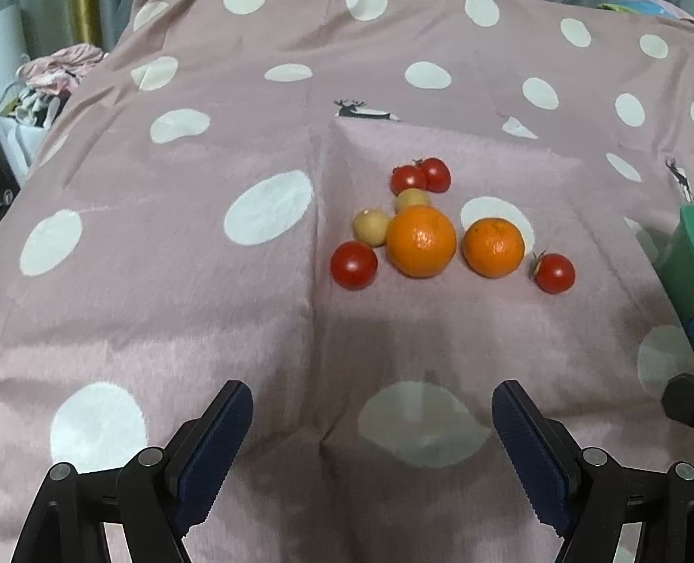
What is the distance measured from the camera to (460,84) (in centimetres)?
44.0

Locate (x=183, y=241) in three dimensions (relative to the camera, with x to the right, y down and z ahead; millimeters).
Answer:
(-114, -28, 227)

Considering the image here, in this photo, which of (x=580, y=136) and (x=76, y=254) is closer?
(x=76, y=254)

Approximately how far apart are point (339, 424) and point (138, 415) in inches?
4.23

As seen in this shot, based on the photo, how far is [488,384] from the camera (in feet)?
0.612

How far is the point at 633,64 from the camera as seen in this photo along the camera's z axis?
0.413 m

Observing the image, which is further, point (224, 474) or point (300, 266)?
point (300, 266)

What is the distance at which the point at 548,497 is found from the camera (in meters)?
0.062

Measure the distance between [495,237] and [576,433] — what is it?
0.435 feet

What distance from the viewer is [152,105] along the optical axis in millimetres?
351

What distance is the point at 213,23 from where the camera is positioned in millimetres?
405

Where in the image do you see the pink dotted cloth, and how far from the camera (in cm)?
(145, 298), 19.7 cm

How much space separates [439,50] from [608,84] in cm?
33.1

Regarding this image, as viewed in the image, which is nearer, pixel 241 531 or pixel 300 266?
pixel 241 531

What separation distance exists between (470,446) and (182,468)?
0.118m

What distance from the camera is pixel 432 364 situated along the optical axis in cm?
19.3

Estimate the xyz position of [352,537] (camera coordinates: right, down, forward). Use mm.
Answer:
(0, 104, 117)

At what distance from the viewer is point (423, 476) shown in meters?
0.128
